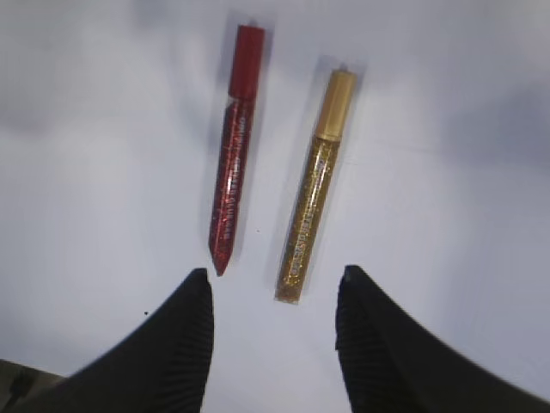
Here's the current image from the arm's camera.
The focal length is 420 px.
Is the red pen near 233,200 less than 500 mm away from where the picture was taken? Answer: Yes
Camera distance of the spot at 502,299? Answer: 235 mm
distance camera the gold pen near 315,188 Answer: 211 mm
how far between the gold pen near 315,188 and the red pen near 233,200 Answer: 44 mm
I wonder if the spot at 85,317 is further away from the camera than the spot at 217,48. Answer: Yes
Let me know whether the spot at 166,347 is farther from the camera than 160 mm. Answer: No
How far do you reckon the spot at 425,193 is from the spot at 456,182? Answer: 16 mm
